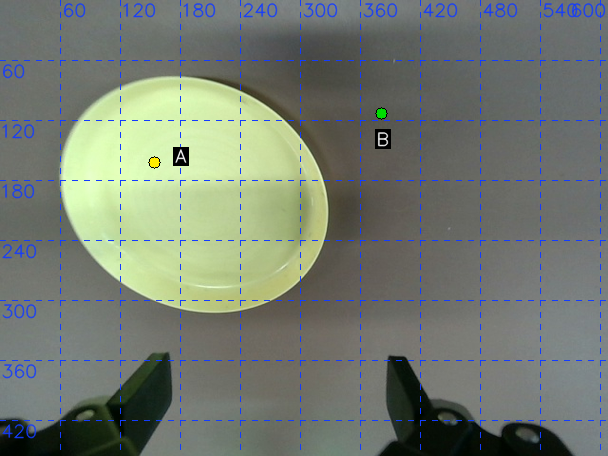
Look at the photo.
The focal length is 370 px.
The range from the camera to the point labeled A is 26.0 cm.
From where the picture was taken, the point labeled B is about 24.4 cm away.
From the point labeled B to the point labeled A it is 16.1 cm.
